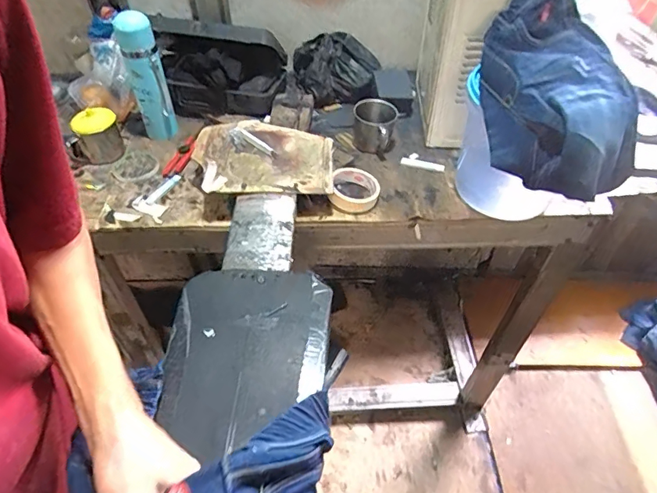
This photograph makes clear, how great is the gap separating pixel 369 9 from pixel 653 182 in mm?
1210

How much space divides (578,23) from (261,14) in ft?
2.324

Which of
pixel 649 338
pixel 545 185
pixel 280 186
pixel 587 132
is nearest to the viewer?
pixel 587 132

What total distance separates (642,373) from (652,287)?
0.354 meters

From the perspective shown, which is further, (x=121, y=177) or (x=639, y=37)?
(x=639, y=37)

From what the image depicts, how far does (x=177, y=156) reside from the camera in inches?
34.56

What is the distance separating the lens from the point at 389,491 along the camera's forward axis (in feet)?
4.129

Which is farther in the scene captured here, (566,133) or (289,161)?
(289,161)

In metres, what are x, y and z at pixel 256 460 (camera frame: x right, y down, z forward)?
(-0.058, 0.173, 0.368)

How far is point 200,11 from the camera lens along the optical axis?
107.5cm

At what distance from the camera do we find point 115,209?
78.7 centimetres

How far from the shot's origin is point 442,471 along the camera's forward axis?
1.321m

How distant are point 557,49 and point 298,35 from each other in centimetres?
64.5

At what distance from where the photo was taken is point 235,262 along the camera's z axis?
64.8cm

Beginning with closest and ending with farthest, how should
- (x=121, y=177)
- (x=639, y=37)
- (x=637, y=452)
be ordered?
(x=121, y=177)
(x=637, y=452)
(x=639, y=37)

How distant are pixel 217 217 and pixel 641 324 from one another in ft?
5.033

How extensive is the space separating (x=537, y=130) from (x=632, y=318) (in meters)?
1.357

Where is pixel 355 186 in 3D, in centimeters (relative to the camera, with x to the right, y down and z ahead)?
(4.9, -10.9, 82.4)

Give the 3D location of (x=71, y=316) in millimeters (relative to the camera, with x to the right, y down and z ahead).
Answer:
(-213, 58, 377)

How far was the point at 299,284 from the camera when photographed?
1.991ft

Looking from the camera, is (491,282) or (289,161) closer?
(289,161)

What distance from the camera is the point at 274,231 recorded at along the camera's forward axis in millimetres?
688

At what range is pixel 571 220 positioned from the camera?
80.8cm
